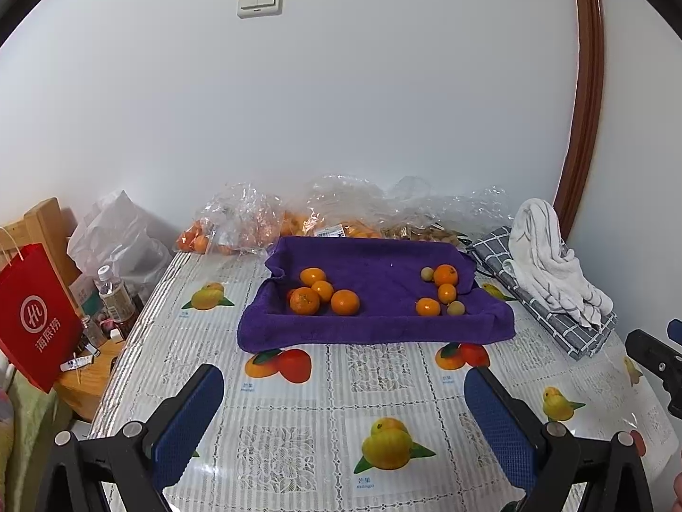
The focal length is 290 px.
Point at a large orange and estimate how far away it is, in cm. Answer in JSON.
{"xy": [305, 300], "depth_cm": 38.9}
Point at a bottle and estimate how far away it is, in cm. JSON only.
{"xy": [119, 305], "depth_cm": 43.9}
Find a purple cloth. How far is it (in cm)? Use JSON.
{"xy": [381, 270], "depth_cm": 50.5}
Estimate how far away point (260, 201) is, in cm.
53.1
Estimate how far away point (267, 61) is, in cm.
43.2
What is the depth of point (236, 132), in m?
0.515
